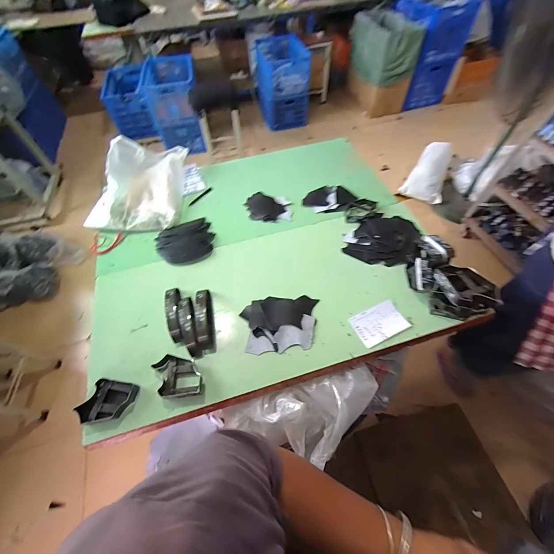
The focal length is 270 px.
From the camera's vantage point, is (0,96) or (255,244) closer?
(255,244)

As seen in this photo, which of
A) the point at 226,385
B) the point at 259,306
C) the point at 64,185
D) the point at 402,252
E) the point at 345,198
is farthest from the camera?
the point at 64,185

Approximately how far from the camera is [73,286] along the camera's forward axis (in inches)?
66.72

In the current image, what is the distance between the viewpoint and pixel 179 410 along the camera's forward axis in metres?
0.699

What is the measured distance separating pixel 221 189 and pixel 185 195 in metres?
0.155

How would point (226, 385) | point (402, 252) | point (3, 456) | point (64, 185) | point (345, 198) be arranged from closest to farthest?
point (226, 385) → point (402, 252) → point (345, 198) → point (3, 456) → point (64, 185)

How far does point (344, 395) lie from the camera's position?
0.732m

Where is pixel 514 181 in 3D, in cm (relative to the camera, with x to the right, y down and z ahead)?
(130.8, -52.4, 148.9)

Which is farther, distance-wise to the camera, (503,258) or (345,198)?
(503,258)

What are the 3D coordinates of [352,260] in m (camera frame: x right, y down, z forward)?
(0.268, -0.059, 0.958)

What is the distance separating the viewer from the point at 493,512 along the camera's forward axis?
1.006 metres

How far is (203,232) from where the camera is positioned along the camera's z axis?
104.9cm

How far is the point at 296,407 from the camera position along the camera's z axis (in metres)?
0.693

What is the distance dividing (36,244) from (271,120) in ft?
6.945

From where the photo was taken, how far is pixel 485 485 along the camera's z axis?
106.5 centimetres

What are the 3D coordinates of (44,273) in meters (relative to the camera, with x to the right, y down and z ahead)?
(-1.426, -0.023, 1.660)

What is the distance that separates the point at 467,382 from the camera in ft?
4.450

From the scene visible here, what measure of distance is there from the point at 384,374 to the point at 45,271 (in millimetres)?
1985

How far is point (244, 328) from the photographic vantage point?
0.817 meters

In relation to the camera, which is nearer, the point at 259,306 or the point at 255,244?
the point at 259,306

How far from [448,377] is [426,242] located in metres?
0.931

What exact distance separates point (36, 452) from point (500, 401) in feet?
7.248

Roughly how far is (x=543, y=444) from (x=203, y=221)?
1.689 meters
